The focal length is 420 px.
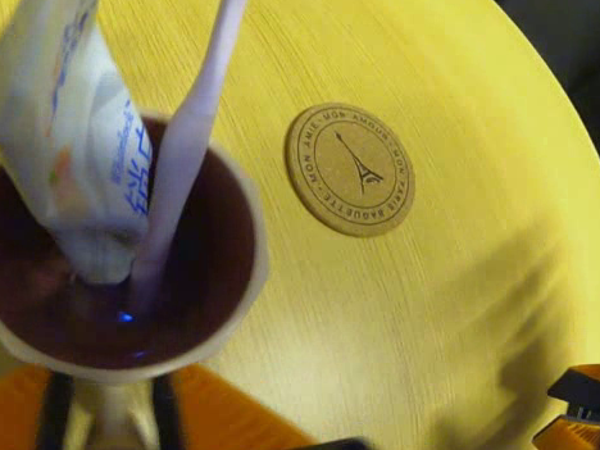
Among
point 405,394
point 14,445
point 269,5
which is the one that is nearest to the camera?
point 14,445

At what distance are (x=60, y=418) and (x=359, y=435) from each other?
0.173m

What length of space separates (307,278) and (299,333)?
0.033 m

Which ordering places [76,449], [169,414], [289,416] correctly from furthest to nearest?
[289,416]
[76,449]
[169,414]

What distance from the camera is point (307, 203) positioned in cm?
22.8

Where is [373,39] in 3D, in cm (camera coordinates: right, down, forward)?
(7.5, -16.5, 31.1)

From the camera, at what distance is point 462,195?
0.976ft

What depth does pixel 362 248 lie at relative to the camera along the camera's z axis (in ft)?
0.795

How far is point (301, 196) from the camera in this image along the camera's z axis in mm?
228

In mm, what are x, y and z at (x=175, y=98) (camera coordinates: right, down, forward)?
(-67, -81, 212)

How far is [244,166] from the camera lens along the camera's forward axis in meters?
0.216

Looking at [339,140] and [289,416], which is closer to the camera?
[289,416]

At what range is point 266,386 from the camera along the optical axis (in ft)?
0.631

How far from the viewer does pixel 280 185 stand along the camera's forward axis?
0.223 metres

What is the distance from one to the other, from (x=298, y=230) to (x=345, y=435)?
5.24 inches

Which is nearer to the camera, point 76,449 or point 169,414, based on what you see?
point 169,414

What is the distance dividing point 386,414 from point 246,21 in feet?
0.967

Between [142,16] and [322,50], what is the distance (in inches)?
5.10

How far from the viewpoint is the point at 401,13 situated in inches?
13.87

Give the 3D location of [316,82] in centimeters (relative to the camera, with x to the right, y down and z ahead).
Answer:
(1.6, -10.3, 26.0)

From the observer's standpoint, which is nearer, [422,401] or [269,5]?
[422,401]

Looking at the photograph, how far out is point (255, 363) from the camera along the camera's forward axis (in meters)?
0.193

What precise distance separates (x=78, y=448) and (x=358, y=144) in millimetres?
244
